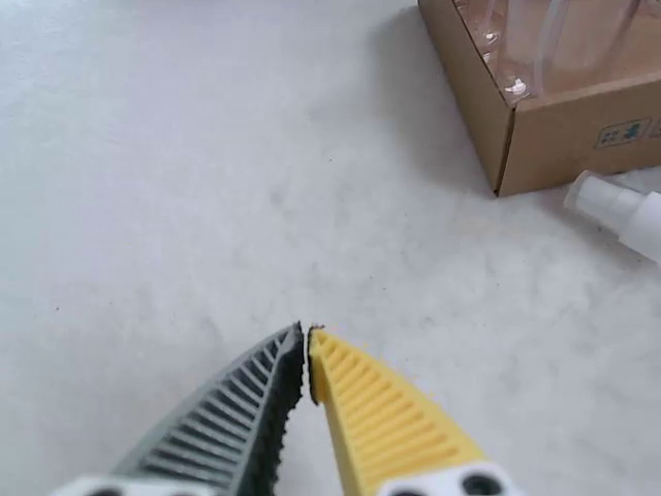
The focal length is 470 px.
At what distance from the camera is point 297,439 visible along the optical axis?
185 millimetres

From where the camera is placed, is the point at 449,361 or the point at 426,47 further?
the point at 426,47

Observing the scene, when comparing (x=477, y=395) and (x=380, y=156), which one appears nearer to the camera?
(x=477, y=395)

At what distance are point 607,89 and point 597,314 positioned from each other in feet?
0.28

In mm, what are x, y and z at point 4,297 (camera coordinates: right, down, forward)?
(-173, 24, 246)

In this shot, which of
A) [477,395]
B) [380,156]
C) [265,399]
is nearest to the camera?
[265,399]

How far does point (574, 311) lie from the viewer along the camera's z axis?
0.19m

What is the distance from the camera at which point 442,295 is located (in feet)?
0.66

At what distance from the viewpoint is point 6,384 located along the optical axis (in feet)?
0.72

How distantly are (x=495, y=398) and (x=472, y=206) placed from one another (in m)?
0.09

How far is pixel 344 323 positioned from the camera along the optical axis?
20.4 centimetres

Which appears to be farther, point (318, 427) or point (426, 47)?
point (426, 47)

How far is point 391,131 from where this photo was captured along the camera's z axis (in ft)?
0.83

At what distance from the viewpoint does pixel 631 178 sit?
0.21m

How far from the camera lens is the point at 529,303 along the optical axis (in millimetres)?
192

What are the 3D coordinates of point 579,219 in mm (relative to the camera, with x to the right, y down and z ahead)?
(108, -14, 204)

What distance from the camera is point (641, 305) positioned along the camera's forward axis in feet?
0.59

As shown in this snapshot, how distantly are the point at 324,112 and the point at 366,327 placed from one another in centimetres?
13.7

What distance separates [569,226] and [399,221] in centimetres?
7.4

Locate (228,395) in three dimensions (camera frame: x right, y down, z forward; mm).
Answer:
(-23, 32, 102)

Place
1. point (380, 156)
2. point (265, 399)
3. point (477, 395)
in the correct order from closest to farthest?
point (265, 399), point (477, 395), point (380, 156)

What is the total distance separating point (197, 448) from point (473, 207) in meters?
0.17

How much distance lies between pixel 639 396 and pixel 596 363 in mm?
17
